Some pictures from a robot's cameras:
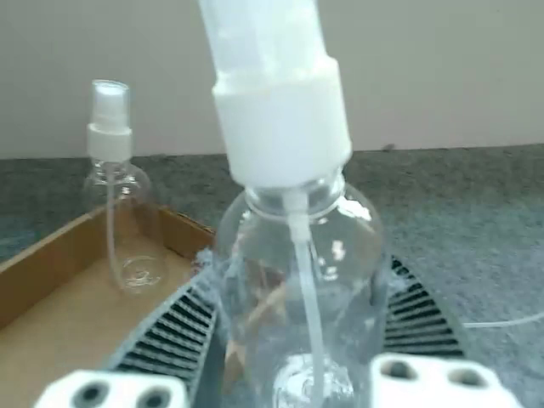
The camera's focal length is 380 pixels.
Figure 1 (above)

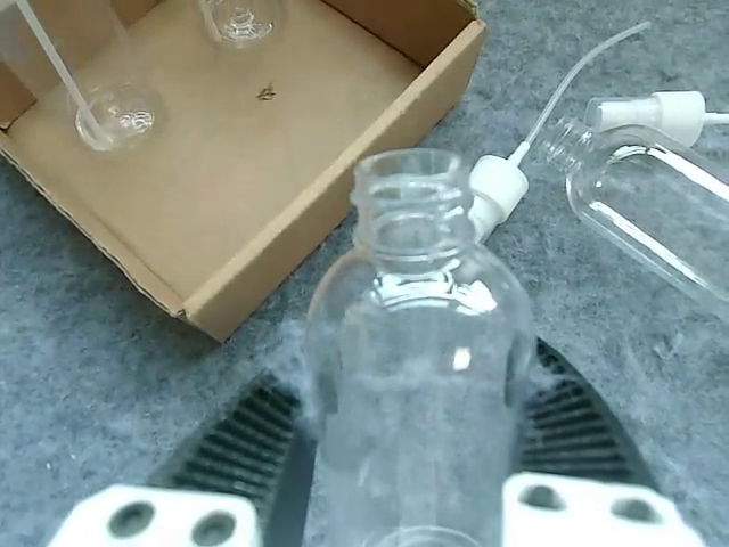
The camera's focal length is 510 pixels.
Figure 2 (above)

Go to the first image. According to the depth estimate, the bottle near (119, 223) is 25.9 cm from the camera.
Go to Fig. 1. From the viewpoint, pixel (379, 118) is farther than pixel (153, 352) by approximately 35.2 cm.
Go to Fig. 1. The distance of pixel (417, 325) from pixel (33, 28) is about 40.2 cm.
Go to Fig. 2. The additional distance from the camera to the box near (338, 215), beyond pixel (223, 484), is 11.6 cm.
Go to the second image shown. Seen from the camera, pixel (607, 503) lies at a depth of 7.4 cm.
